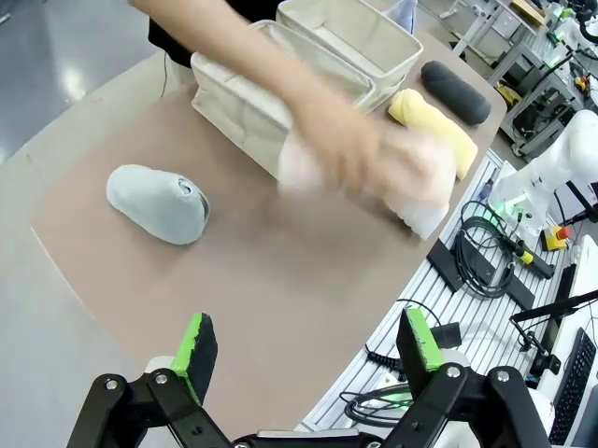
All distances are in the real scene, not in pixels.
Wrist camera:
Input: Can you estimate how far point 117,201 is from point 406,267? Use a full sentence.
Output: The real-world distance between point 406,267 and point 117,201 is approximately 520 millimetres.
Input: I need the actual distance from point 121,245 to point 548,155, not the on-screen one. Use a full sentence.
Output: The segment joining point 121,245 and point 548,155 has a length of 1036 millimetres.
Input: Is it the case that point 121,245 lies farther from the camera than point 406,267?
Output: No
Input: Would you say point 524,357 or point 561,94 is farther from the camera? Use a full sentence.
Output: Seen from the camera, of point 524,357 and point 561,94 the further one is point 561,94.
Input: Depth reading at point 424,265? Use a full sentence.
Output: Point 424,265 lies at roughly 777 millimetres from the camera.
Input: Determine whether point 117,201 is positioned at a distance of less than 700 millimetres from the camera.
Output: Yes
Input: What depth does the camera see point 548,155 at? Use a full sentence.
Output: By my estimate, point 548,155 is 743 millimetres from the camera.
